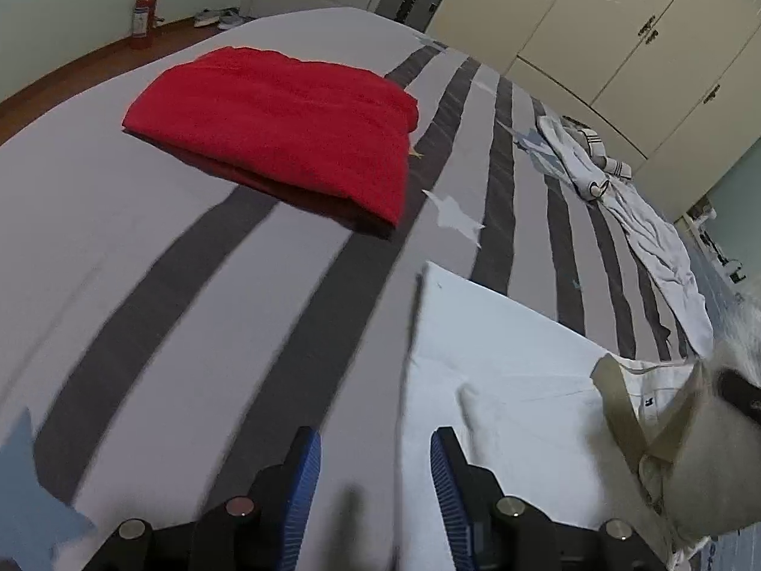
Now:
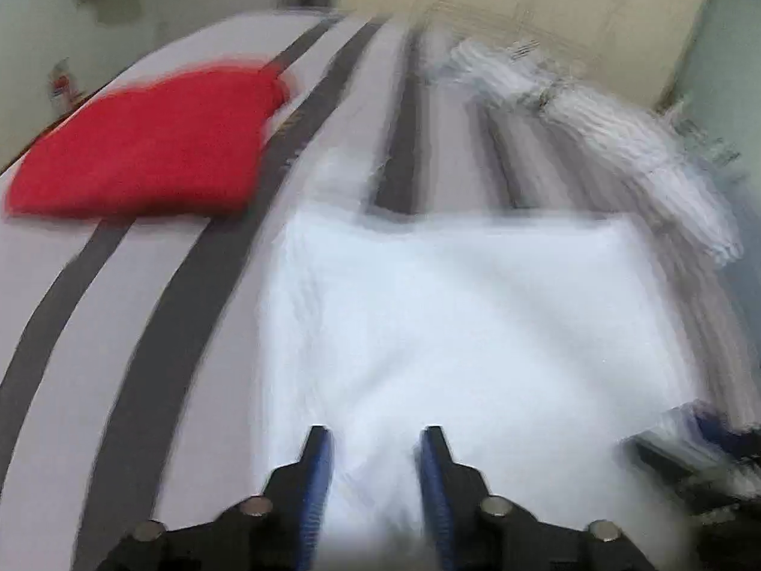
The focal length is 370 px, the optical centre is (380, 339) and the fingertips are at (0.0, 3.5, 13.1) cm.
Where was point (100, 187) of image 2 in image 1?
[244, 145]
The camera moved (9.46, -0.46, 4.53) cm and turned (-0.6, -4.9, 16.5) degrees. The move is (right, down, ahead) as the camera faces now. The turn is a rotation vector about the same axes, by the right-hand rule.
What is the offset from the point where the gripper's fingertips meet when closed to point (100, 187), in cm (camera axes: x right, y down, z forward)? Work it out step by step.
In image 1: (244, 145)
Lens distortion: too large to triangulate
Estimated depth ≈ 18.7 cm
Right of the camera ≈ -19.7 cm
Down from the camera ≈ -10.7 cm
Offset = (right, down, depth) - fingertips = (-19.7, -10.7, 18.7) - (0.0, 3.5, 13.1) = (-19.7, -14.2, 5.6) cm
Between the fingers? no
